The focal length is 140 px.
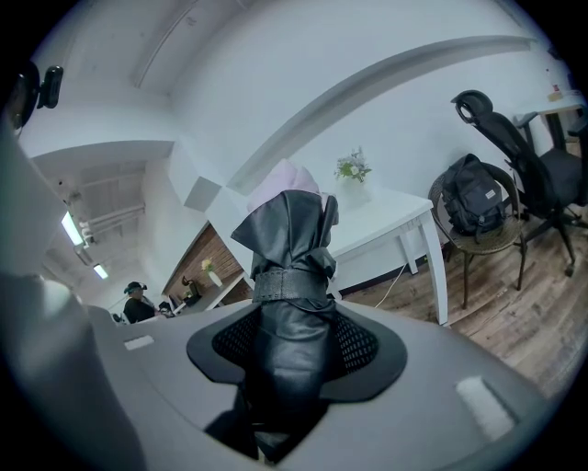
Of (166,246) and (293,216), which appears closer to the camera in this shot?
(293,216)

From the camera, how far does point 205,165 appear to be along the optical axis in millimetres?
972

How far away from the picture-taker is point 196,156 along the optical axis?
0.932 metres

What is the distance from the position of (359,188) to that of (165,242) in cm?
285.9

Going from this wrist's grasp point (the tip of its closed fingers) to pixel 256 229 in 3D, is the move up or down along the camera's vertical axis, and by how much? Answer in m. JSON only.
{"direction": "up", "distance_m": 0.056}

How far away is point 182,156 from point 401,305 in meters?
2.101

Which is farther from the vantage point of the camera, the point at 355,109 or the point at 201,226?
the point at 201,226

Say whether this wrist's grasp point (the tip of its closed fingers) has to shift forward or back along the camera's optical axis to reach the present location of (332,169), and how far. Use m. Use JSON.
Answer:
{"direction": "forward", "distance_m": 0.788}

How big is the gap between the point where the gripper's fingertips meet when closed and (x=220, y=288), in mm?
1755

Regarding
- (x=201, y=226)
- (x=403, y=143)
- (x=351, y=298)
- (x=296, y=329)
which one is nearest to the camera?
(x=296, y=329)

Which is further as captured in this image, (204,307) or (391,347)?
(204,307)

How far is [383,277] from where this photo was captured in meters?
1.056

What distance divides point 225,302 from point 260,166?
226.5 centimetres

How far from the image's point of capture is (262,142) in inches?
32.46

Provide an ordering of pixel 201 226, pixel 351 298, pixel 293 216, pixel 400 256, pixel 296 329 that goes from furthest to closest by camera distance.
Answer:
pixel 201 226 → pixel 351 298 → pixel 400 256 → pixel 293 216 → pixel 296 329

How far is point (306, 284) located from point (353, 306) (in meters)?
0.039

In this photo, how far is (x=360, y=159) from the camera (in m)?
0.638

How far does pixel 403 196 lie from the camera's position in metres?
0.518

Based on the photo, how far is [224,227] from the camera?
1181 millimetres

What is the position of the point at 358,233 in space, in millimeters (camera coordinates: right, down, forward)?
(250, 0, 507)

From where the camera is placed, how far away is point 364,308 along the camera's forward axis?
0.084m

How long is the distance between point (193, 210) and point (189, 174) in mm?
557

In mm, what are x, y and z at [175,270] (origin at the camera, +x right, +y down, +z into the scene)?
(-2420, 774, 2282)

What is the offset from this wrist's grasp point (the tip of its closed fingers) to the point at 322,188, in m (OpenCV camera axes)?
(0.208, -0.378, 0.857)

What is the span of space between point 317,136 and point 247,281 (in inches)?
65.27

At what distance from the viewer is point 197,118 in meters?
0.890

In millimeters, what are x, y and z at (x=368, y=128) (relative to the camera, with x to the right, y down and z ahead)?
(487, -683, 712)
